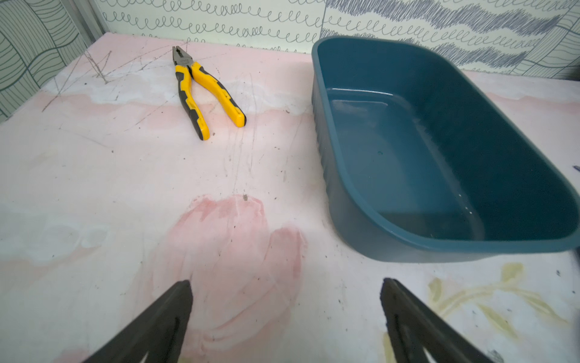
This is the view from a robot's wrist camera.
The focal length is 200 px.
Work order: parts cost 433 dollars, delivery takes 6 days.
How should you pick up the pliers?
I should grip them firmly across one or both of the handles, keeping clear of the hinge and jaws.
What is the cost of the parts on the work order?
433 dollars
Depth-wise, the spot at pixel [175, 80] or the spot at pixel [230, 131]: which comes first? Answer in a sentence.
Weighing the spot at pixel [175, 80] against the spot at pixel [230, 131] for camera distance, the nearer is the spot at pixel [230, 131].
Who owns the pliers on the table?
I can't tell who owns them from the photo.
What's the camera depth reading for the spot at pixel [509, 70] (mm)? No need to be exact. Answer in a sentence.
Looking through the camera, the spot at pixel [509, 70] is about 402 mm away.
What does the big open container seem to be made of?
It seems to be made of plastic.
I want to know how far the storage box at [354, 220] is from the camera. Use mm. No need to be exact. Answer in a sentence.
The storage box at [354, 220] has a depth from the camera of 127 mm.
